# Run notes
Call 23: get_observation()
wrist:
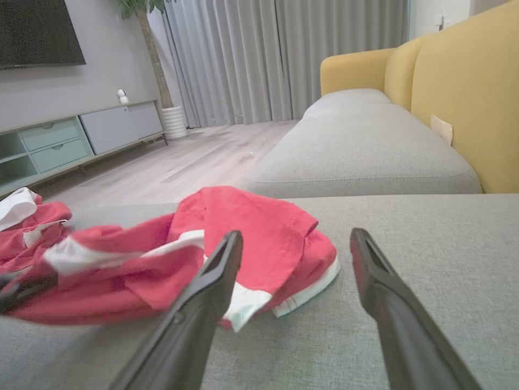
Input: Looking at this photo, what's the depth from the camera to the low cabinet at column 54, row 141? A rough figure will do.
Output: approx. 2.1 meters
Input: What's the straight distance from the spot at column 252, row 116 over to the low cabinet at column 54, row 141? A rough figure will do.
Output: approx. 2.4 meters
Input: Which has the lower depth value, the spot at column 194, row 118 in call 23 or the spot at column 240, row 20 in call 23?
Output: the spot at column 240, row 20 in call 23
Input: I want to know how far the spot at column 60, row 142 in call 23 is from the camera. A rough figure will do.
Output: approx. 2.1 meters
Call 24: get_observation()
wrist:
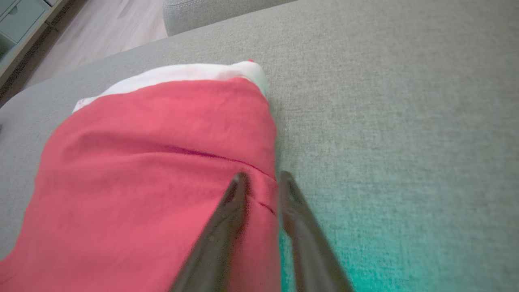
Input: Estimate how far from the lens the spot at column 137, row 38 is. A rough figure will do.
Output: approx. 1.1 meters
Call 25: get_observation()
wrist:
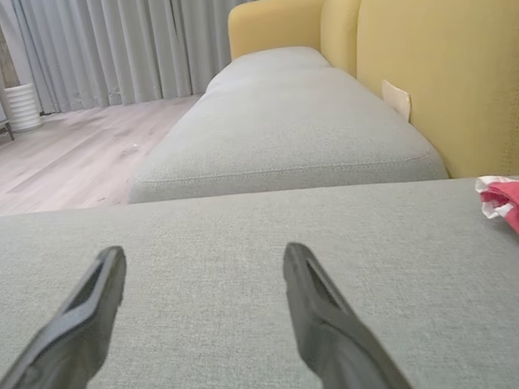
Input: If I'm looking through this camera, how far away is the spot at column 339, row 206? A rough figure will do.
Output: approx. 0.4 meters
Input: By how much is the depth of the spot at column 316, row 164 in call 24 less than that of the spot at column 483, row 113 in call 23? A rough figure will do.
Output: 0.5 meters
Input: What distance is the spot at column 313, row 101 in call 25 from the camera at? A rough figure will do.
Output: approx. 1.0 meters
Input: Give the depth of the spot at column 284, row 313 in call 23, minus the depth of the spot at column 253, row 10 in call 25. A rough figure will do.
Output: -2.6 meters
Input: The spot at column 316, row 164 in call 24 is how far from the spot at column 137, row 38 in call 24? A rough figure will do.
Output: approx. 1.4 meters
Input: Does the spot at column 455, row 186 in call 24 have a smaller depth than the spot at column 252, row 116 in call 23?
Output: yes
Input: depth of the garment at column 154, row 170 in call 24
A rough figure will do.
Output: approx. 0.1 meters
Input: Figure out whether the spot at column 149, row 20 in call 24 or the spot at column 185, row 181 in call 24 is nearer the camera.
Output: the spot at column 185, row 181 in call 24
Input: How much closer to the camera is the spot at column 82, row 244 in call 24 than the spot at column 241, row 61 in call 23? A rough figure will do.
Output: 3.6 meters
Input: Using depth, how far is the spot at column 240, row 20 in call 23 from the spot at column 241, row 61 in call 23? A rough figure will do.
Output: approx. 0.4 meters
